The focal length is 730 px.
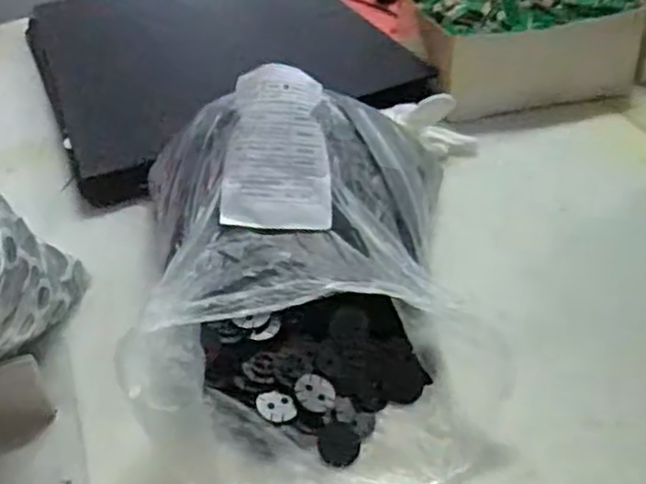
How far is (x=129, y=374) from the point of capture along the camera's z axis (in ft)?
1.348

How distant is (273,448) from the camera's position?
0.444 meters

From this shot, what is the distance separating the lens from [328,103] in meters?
0.532

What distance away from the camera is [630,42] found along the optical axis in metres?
0.721

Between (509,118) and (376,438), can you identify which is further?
(509,118)

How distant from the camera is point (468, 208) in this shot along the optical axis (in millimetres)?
647

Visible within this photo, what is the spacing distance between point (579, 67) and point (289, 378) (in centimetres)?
46.4

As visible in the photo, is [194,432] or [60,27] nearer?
[194,432]

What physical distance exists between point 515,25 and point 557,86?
0.273 feet

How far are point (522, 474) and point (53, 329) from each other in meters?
0.343

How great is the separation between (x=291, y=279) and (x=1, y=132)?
52.7 centimetres

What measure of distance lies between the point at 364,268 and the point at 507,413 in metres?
0.126

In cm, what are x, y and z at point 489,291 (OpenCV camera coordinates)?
(13.0, 3.8, 57.7)

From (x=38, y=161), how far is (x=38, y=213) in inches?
4.73

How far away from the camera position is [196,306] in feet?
1.355

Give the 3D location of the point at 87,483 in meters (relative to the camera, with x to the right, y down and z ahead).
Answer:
(-0.145, 0.149, 0.447)

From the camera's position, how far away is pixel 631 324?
51.7 cm

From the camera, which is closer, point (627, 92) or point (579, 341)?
point (579, 341)

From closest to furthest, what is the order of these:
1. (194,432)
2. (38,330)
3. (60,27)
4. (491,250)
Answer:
(194,432) < (38,330) < (491,250) < (60,27)

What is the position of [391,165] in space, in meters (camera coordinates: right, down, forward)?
(0.049, -0.055, 0.529)

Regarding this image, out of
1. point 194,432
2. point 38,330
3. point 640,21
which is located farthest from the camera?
point 640,21

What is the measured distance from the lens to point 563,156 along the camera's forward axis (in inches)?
26.41

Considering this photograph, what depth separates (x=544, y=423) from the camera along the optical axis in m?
0.455
